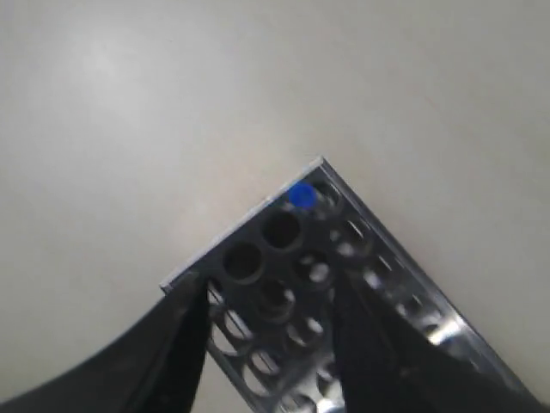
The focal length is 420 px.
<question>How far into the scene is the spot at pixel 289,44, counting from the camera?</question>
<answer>From where the picture was taken, the spot at pixel 289,44 is about 0.328 m away.</answer>
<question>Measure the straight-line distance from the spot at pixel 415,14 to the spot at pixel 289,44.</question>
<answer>Straight-line distance, the spot at pixel 415,14 to the spot at pixel 289,44: 0.097 m.</answer>
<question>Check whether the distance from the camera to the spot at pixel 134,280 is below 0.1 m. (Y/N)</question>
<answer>N</answer>
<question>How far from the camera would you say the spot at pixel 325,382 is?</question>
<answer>The range from the camera to the spot at pixel 325,382 is 0.211 m.</answer>
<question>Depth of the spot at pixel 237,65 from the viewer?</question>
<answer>From the look of it, the spot at pixel 237,65 is 0.329 m from the camera.</answer>
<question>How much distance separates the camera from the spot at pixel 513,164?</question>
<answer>In this image, the depth of the spot at pixel 513,164 is roughly 0.300 m.</answer>
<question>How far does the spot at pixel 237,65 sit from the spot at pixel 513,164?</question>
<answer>The real-world distance between the spot at pixel 513,164 and the spot at pixel 237,65 is approximately 0.213 m.</answer>
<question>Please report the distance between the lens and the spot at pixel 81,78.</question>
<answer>Seen from the camera, the spot at pixel 81,78 lies at a depth of 0.338 m.</answer>
